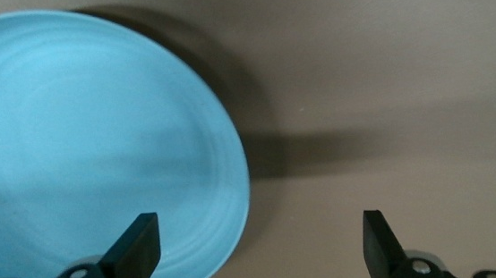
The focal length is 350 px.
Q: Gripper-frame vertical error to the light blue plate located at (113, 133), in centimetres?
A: Measured in the wrist cam image, the light blue plate's vertical distance from the end effector's aim line is 2.5cm up.
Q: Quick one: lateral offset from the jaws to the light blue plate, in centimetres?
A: The side offset from the fingertips to the light blue plate works out to 9.9cm left.
